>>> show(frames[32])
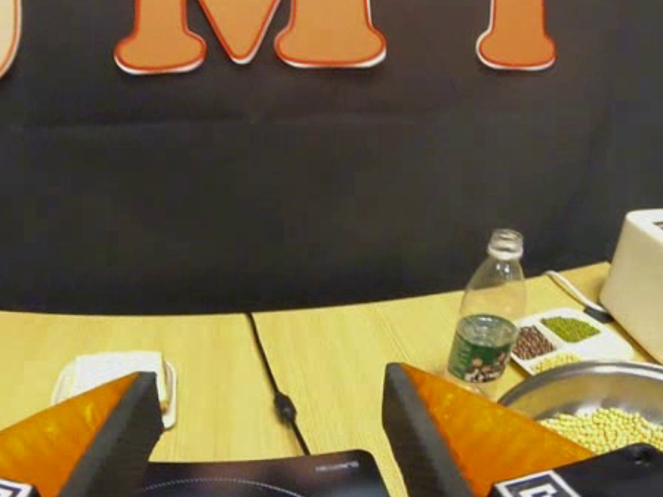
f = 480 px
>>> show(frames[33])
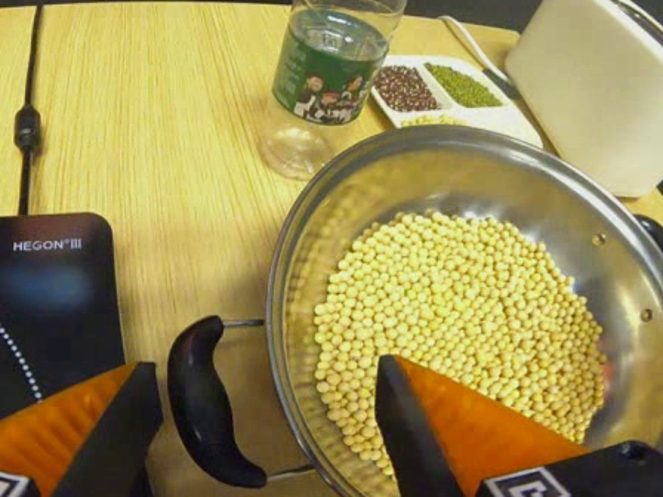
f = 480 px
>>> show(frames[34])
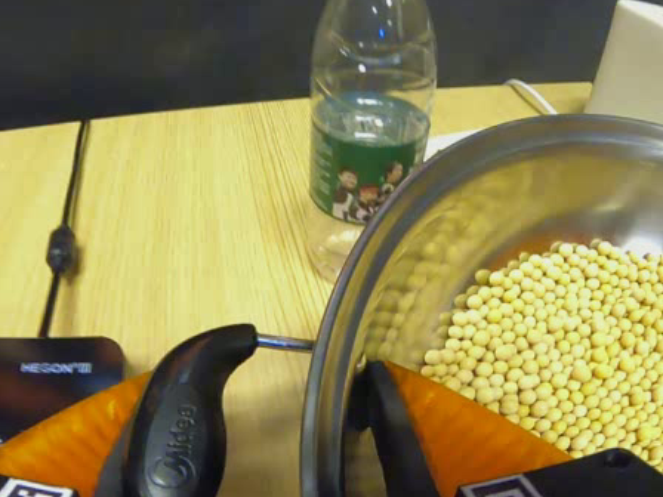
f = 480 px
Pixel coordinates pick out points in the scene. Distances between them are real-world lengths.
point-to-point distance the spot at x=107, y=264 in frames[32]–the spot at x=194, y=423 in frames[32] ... 32.3 centimeters
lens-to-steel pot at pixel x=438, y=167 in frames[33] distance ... 28.6 centimeters
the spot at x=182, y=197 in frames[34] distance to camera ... 34.7 centimeters
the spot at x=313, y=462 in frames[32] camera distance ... 36.7 centimeters
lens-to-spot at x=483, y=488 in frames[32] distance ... 8.6 centimeters
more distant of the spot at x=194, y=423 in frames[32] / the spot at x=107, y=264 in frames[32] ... the spot at x=107, y=264 in frames[32]
